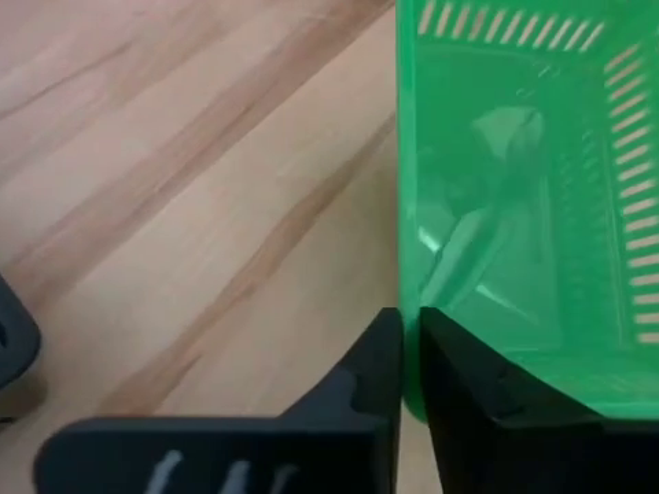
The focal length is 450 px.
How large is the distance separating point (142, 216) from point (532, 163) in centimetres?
15.9

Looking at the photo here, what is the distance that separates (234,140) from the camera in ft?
0.590

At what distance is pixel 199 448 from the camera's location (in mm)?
36

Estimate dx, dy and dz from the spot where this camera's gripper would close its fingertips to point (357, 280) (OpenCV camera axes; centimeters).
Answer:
(-0.9, -0.8, 4.9)

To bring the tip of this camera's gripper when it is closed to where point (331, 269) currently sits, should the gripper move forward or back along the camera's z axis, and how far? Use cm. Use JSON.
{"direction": "forward", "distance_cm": 5.0}

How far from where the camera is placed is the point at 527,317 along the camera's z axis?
0.563 ft

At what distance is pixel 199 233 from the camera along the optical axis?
158mm

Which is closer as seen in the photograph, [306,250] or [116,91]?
[306,250]

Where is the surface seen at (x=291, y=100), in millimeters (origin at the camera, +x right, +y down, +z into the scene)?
(-16, -63, 195)

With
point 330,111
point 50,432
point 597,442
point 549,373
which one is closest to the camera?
point 597,442

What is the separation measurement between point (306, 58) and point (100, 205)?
112 millimetres

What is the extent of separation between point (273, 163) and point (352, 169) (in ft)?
0.102

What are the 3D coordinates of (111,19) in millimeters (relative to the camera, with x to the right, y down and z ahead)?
(-95, -100, 203)

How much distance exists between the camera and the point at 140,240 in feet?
0.504

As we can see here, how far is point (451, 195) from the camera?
18.8 cm

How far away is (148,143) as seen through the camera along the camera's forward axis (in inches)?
6.83

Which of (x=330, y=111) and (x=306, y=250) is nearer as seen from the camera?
(x=306, y=250)

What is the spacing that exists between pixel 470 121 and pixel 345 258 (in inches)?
3.57

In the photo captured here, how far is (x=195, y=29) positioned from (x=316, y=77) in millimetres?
59

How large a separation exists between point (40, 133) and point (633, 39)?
0.230 metres

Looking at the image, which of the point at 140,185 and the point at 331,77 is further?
the point at 331,77

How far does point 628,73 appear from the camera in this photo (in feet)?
0.561

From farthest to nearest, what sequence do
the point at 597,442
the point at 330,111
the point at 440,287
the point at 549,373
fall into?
the point at 330,111, the point at 440,287, the point at 549,373, the point at 597,442

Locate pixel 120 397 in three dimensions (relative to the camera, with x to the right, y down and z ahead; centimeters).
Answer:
(-5.8, 4.2, 12.9)

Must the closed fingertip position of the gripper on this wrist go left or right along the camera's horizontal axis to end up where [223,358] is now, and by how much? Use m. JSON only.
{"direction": "left", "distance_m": 0.051}

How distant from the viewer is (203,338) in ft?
0.460

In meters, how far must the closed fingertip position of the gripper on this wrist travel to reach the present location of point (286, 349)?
0.048
